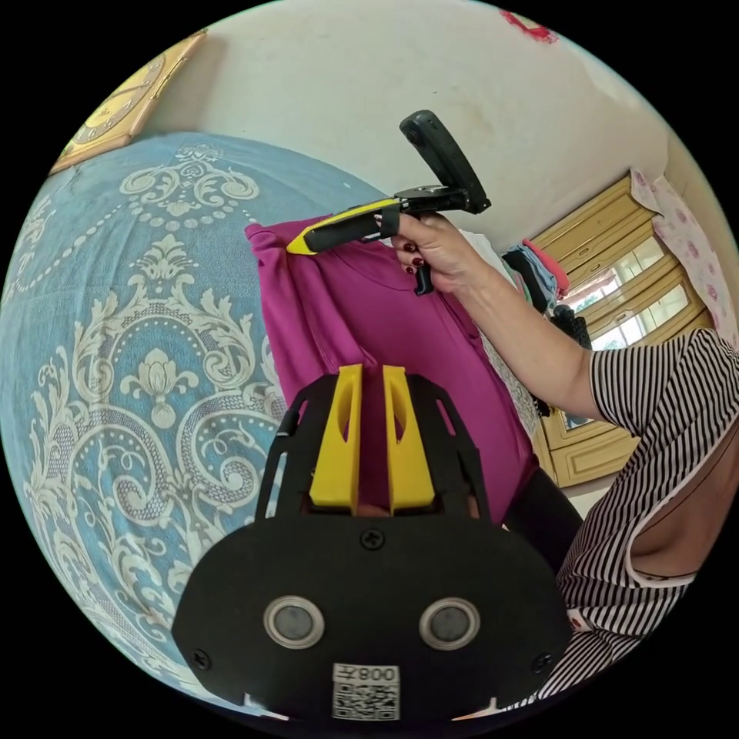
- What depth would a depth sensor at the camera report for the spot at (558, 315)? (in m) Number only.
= 1.389
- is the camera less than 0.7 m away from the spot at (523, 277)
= no
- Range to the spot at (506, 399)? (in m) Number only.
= 0.694
